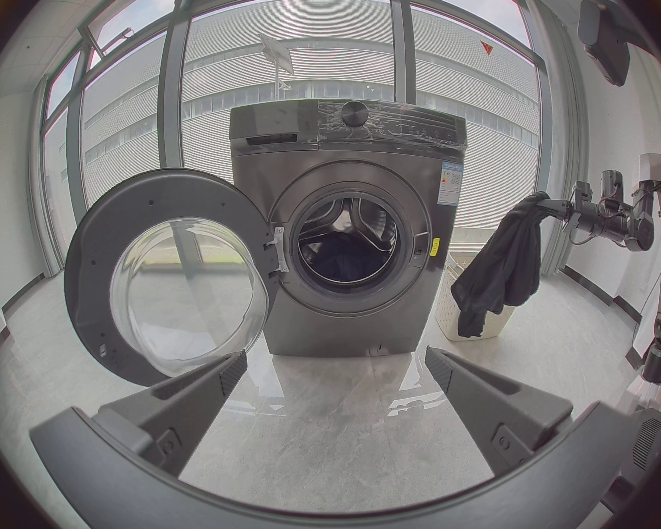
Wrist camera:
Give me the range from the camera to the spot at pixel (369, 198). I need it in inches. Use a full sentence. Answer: Looking through the camera, the spot at pixel (369, 198) is about 17 inches away.
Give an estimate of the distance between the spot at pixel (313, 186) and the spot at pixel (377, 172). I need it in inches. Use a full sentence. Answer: The real-world distance between the spot at pixel (313, 186) and the spot at pixel (377, 172) is approximately 6 inches.
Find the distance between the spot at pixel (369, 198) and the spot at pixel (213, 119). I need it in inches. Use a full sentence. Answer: The straight-line distance between the spot at pixel (369, 198) and the spot at pixel (213, 119) is 48 inches.
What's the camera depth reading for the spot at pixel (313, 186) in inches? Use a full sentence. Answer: Along the camera's viewing axis, the spot at pixel (313, 186) is 17 inches out.
